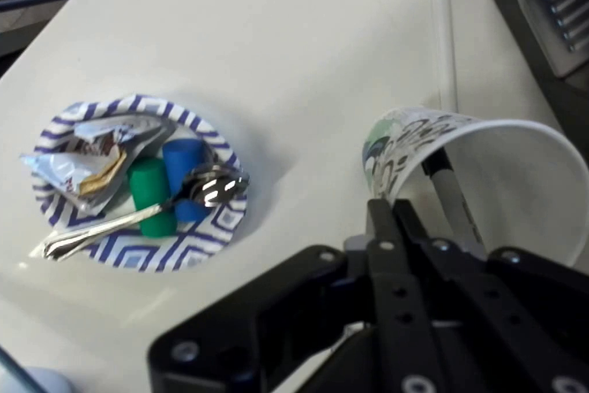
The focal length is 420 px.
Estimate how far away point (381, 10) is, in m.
0.299
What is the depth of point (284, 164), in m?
0.350
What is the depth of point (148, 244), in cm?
35.1
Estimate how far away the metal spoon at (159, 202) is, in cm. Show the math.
Physical size: about 16.4 cm
Opposite edges: (42, 246), (243, 172)
Size in the image = sqrt((243 - 42)^2 + (246 - 172)^2) = 214 px
Depth = focal length * physical size / size in the image = 420 * 16.4 / 214 = 32.2 cm
